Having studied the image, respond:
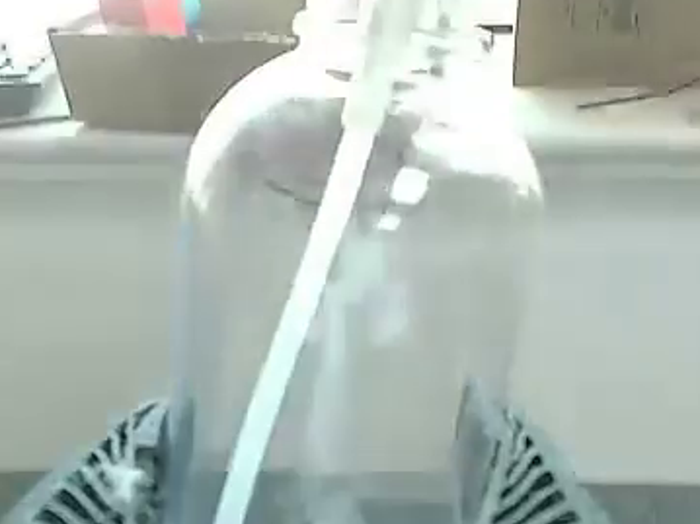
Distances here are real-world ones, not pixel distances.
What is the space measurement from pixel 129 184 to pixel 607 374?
31.3 centimetres

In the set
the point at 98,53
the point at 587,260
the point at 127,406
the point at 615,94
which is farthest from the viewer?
the point at 127,406

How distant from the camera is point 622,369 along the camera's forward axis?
0.55 metres

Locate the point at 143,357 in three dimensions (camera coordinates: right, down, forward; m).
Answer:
(-0.134, 0.062, 0.571)

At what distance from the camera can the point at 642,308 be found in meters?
0.52

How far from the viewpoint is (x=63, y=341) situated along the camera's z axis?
22.41 inches

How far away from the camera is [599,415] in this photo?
56.5 cm

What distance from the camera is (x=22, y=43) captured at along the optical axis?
0.50 metres

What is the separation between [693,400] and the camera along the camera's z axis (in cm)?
55.4

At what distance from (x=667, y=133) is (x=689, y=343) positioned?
0.516 feet

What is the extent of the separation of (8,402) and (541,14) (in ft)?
1.38

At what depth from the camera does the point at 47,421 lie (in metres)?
0.60

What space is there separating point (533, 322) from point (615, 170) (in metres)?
0.11

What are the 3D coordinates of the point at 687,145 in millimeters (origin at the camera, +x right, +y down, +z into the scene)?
(167, -58, 436)

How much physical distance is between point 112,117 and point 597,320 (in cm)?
30.2

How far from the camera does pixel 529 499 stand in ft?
0.34

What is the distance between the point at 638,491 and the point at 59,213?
1.349ft

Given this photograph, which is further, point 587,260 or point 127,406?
point 127,406

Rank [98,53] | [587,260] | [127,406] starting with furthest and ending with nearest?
[127,406], [587,260], [98,53]

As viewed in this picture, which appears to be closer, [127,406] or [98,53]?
[98,53]

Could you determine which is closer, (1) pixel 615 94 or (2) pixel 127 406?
(1) pixel 615 94

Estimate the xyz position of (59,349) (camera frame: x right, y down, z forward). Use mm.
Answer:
(-189, 57, 572)

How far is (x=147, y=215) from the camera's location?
20.42 inches
